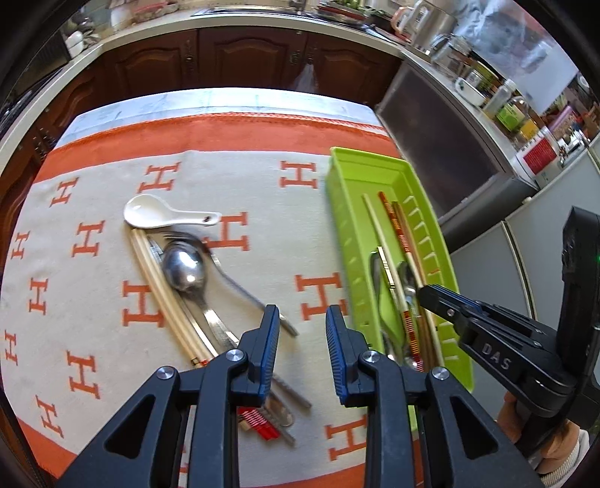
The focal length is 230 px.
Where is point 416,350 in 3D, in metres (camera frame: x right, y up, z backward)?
(0.120, -0.098, -0.200)

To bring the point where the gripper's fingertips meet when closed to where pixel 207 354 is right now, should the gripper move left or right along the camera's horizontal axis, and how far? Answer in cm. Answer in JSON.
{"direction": "left", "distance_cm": 7.7}

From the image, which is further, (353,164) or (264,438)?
(353,164)

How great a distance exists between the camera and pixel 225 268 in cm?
20.8

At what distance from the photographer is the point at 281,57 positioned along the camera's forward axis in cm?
58.3

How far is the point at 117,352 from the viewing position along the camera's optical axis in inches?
5.92

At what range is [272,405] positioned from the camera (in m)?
0.17

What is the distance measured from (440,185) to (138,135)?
0.75 meters

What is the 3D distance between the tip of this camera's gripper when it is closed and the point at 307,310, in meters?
0.08

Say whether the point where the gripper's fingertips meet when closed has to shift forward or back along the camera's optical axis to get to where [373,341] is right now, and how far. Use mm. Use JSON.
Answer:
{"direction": "forward", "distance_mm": 43}

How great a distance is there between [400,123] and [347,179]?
0.65 meters

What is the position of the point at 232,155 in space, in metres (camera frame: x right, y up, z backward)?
(-0.083, 0.125, -0.265)

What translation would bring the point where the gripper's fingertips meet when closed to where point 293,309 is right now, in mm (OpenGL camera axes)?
(-4, -15, -77)

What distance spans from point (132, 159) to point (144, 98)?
196 mm

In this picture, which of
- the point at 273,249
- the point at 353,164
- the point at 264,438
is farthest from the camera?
the point at 353,164

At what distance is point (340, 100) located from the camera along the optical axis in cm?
39.4

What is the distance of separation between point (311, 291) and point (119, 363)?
7.98 inches

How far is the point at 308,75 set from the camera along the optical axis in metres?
0.65

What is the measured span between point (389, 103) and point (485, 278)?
724mm

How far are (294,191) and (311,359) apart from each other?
7.20 inches

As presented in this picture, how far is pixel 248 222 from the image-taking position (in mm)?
233

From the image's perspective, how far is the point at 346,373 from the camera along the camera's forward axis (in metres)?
0.07

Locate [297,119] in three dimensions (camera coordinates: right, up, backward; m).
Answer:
(-0.002, 0.212, -0.320)

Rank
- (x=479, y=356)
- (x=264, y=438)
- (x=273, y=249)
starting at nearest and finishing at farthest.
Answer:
1. (x=479, y=356)
2. (x=264, y=438)
3. (x=273, y=249)

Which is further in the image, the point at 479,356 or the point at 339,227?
the point at 339,227

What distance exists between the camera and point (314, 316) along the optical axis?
0.21 meters

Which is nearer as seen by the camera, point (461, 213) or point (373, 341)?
point (373, 341)
